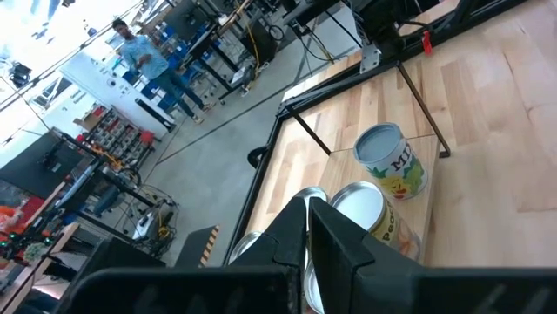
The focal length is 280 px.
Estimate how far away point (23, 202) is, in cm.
272.3
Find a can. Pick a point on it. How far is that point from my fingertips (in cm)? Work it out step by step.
Where the fingertips would meet: at (307, 209), depth ~ 11.0 cm
Can: at (384, 152), depth ~ 35.0 cm
Forward = object depth - fingertip depth = 35.0 - 11.0 = 24.0 cm
Right of the fingertips ~ 11.8 cm
Down from the fingertips ~ -2.8 cm
Straight-line distance = sqrt(forward**2 + right**2 + down**2) = sqrt(24.0**2 + 11.8**2 + (-2.8)**2) = 26.9 cm
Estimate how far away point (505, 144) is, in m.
0.383
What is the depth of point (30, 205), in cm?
274.3
